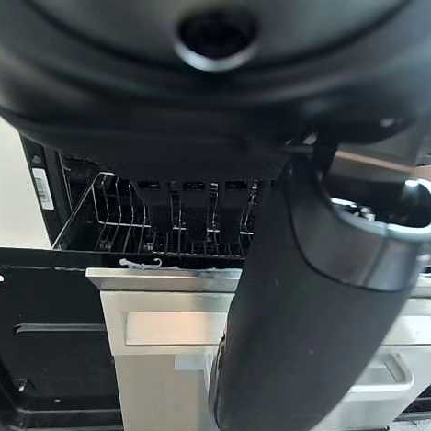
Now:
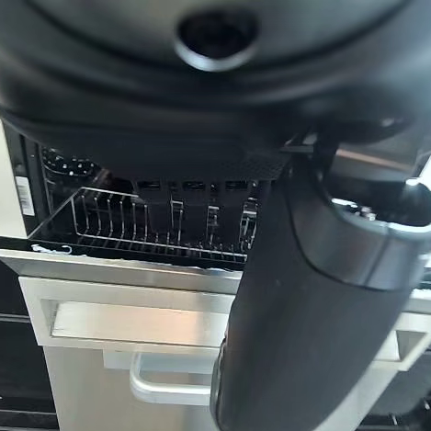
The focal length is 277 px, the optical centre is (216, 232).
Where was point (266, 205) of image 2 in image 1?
on the gripper
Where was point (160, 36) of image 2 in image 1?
on the gripper
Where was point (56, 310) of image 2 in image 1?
[125, 317]
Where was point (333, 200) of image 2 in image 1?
on the gripper
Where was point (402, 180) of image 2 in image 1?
on the gripper
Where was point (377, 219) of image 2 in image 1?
on the gripper
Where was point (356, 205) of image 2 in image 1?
on the gripper
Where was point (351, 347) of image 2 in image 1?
on the gripper
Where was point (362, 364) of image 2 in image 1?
on the gripper
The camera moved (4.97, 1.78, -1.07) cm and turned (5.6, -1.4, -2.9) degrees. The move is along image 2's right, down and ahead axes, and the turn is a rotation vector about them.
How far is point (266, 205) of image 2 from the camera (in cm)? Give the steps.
In image 1: it moves with the camera, so can't triangulate
Depth ≈ 6.7 cm
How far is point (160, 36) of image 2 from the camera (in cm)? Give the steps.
In image 1: it moves with the camera, so can't triangulate
Depth ≈ 4.6 cm
